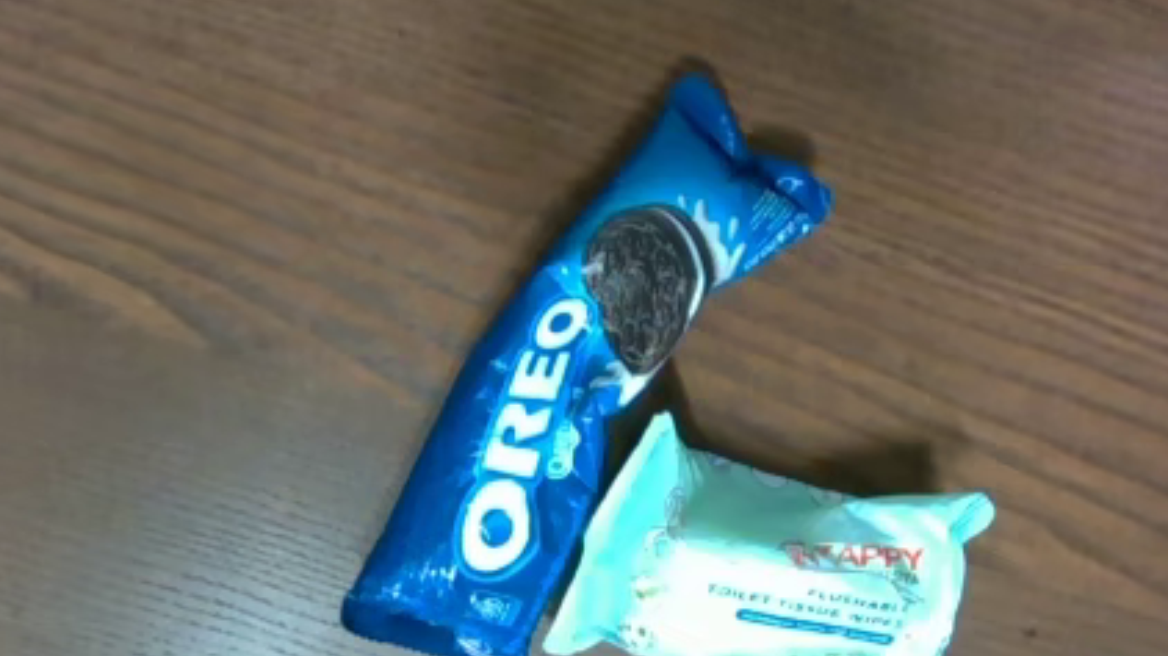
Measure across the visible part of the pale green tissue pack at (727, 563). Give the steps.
Physical size ≈ 11.2 cm
Edge pixels: (590, 528), (954, 622)
Size in pixels = √((954 − 590)² + (622 − 528)²) = 376 px
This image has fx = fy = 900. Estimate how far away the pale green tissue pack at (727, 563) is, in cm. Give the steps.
Depth = focal length × physical size / size in pixels = 900 × 11.2 / 376 = 26.8 cm
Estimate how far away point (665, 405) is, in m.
0.296
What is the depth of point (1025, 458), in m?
0.299
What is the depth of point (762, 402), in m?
0.296
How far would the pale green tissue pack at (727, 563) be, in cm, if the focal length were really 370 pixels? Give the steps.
Depth = focal length × physical size / size in pixels = 370 × 11.2 / 376 = 11.0 cm
